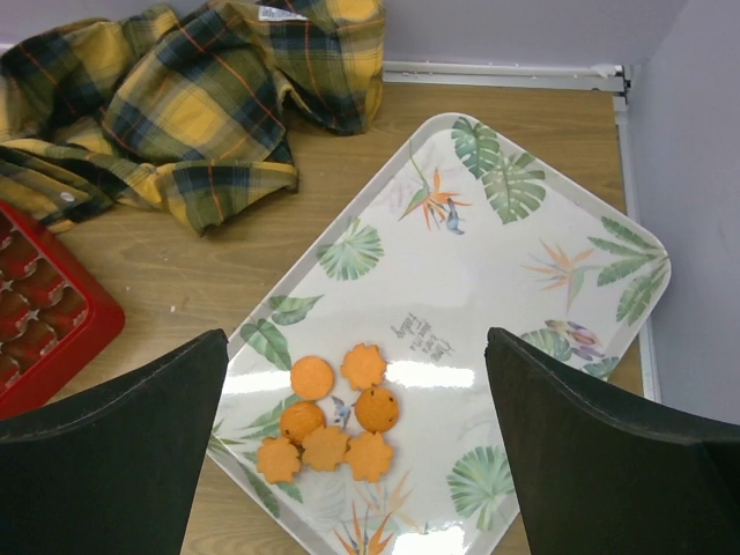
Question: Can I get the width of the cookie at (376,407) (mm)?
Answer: Close to 41 millimetres.

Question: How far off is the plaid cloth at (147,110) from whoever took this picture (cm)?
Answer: Maybe 46.4 centimetres.

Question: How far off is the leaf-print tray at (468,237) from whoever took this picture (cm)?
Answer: Roughly 48.4 centimetres from the viewpoint.

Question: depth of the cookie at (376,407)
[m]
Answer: The camera is 0.423 metres from the cookie at (376,407).

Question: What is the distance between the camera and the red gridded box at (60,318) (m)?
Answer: It's 0.435 metres away.

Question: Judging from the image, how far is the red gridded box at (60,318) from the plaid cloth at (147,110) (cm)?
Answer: Just about 22.5 centimetres.

